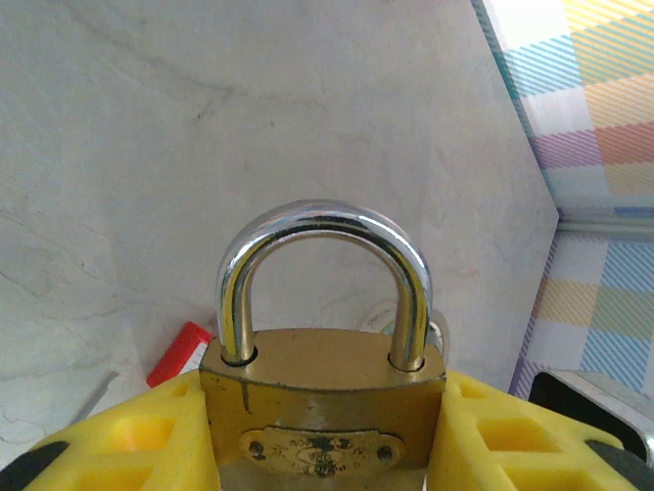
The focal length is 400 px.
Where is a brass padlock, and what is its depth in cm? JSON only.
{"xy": [314, 408], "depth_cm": 7.4}
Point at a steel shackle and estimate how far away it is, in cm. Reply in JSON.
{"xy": [296, 220], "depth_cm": 7.3}
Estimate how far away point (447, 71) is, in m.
0.452
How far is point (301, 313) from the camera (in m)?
0.333
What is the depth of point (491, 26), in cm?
52.2
